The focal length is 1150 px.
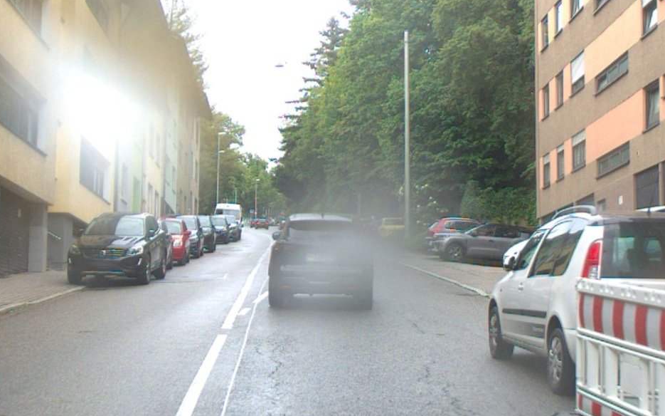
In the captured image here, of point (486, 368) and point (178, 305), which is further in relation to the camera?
point (178, 305)

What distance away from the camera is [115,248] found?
2660 centimetres

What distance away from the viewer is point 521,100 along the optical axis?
5383cm

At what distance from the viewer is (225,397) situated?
9961 millimetres

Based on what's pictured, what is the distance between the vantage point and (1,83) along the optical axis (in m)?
26.7

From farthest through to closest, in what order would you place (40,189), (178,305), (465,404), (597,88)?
(597,88)
(40,189)
(178,305)
(465,404)

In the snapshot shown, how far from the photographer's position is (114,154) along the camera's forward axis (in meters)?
42.3

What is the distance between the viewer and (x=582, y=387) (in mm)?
8488

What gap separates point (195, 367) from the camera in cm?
1159

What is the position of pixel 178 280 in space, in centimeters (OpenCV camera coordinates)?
(-385, 171, 2865)

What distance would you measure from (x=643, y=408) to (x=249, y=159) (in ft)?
39.8

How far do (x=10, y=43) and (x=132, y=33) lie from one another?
21.4 metres

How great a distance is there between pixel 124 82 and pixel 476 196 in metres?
19.0

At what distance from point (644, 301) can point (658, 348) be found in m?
0.48

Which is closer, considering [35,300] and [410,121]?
[35,300]

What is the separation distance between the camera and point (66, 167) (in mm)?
33973

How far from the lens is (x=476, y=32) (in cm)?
5293

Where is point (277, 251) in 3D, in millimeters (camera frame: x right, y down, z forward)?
(-912, 686, 19124)

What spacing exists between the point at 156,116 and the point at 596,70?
24891 mm

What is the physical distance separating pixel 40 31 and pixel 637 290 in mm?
25127

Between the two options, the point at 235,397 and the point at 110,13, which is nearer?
the point at 235,397

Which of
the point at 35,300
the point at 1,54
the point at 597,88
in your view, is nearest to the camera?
the point at 35,300

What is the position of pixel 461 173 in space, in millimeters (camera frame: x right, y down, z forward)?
(6317, -1609, 56621)
